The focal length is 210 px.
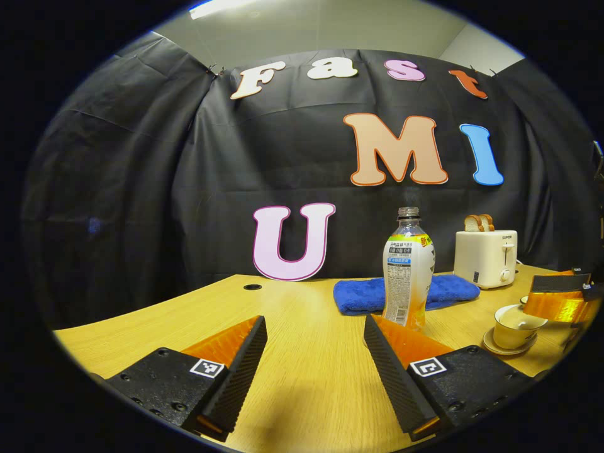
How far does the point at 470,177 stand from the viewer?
573 mm

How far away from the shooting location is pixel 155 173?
23.81 inches

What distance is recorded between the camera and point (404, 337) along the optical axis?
9.4 cm

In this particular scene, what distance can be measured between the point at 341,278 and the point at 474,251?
1.587ft

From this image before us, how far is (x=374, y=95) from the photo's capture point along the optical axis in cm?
65.5

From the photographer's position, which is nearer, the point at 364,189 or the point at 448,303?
the point at 448,303

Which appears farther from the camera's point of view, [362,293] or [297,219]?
[297,219]

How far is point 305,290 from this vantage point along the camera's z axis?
55.7cm

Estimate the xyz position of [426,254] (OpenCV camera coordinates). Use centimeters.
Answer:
(14.2, 3.6, 19.8)

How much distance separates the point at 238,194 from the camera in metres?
0.777

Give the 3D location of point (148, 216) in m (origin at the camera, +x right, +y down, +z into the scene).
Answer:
(-0.558, -0.045, 0.577)

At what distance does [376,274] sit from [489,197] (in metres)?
0.614

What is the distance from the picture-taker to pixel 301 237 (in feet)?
2.429

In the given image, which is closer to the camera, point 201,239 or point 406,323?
point 406,323

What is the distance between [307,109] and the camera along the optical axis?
0.723 metres

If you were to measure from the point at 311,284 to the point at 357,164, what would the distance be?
50.1 centimetres

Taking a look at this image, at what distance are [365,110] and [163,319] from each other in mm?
989

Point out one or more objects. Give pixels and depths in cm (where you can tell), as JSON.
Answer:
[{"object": "toaster", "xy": [486, 258], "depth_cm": 37.1}, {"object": "water bottle", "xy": [408, 270]}, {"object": "teacup", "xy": [514, 327]}, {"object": "towel", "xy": [367, 294], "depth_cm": 38.8}]
